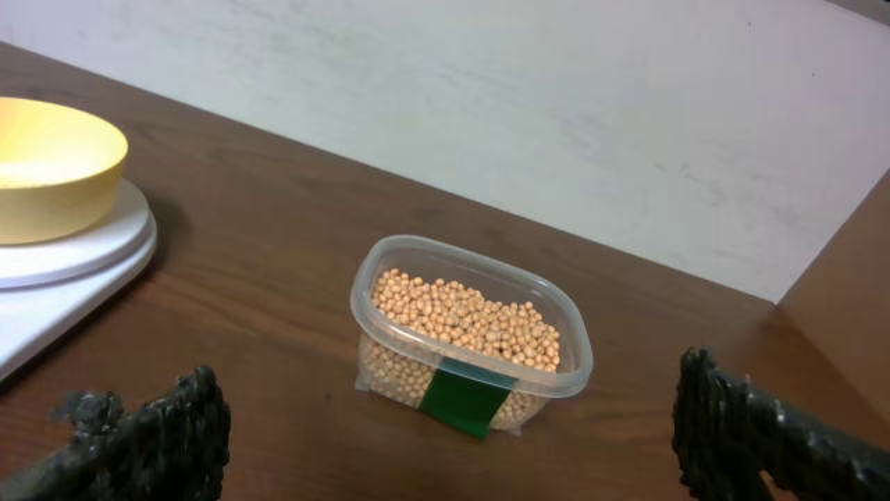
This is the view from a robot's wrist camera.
Which is farther from the tips of the gripper's fingers, the bowl at (41, 166) or the beans?
bowl
In this photo, which way must the bowl at (41, 166) travel vertically to reach the scale at (57, 301): up or down?
down
To reach the beans, does the scale at (57, 301) need to go left or right, judging by the image?
right
